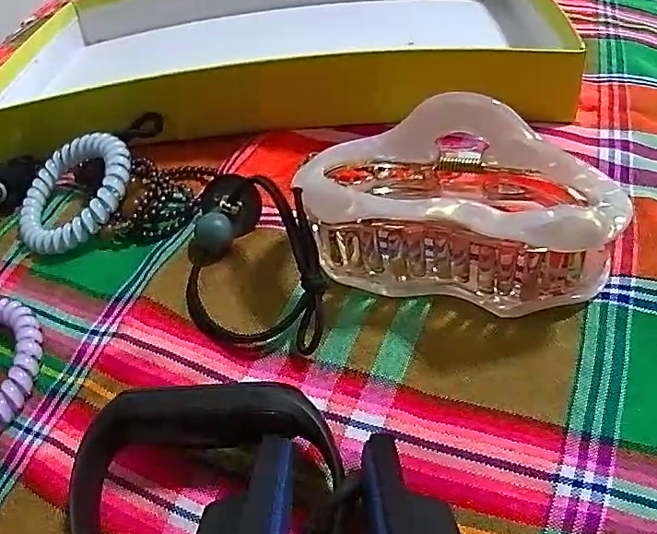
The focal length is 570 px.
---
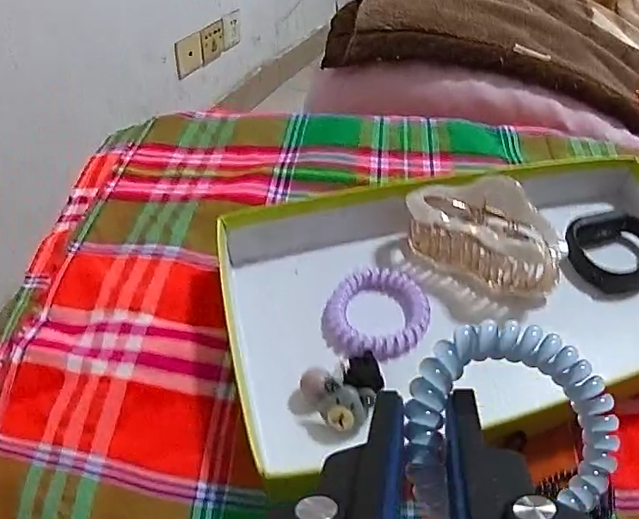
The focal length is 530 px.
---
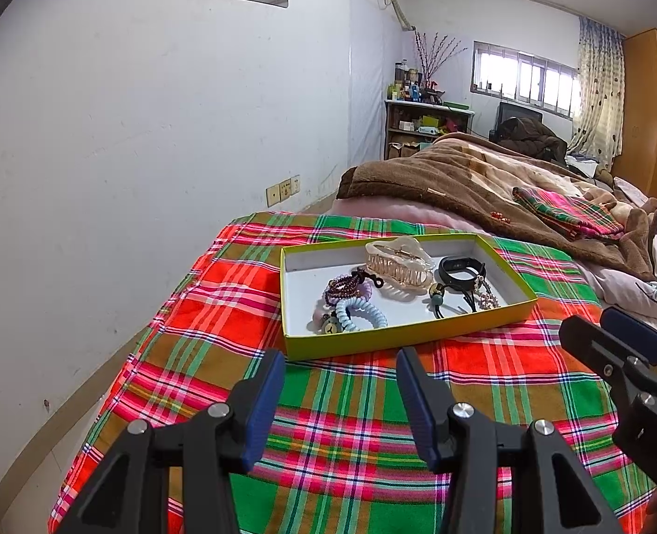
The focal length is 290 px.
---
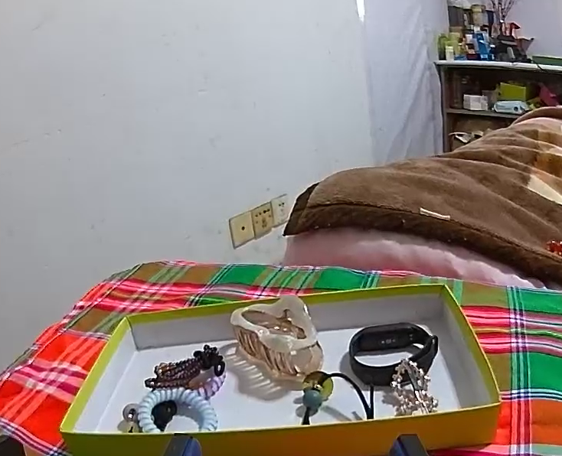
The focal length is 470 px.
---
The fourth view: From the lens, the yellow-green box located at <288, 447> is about 246 mm away.
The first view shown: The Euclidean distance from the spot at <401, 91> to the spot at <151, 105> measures 99 mm.
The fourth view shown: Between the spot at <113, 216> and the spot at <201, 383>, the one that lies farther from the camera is the spot at <113, 216>.
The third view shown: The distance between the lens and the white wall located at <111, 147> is 573 mm.
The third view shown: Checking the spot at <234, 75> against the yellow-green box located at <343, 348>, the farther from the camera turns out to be the spot at <234, 75>.
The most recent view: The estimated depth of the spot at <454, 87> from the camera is 2310 mm.
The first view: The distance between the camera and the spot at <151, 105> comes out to 215 mm.
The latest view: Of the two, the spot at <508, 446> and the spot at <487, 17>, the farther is the spot at <487, 17>.
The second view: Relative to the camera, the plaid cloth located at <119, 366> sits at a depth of 246 mm.
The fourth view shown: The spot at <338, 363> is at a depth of 341 mm.
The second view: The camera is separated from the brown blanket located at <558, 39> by 527 mm.
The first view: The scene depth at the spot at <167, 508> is 124 mm.
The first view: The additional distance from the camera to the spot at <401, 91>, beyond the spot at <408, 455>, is 81 mm.
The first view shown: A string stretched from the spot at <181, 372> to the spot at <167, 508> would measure 39 mm.
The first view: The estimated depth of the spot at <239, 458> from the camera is 131 mm.
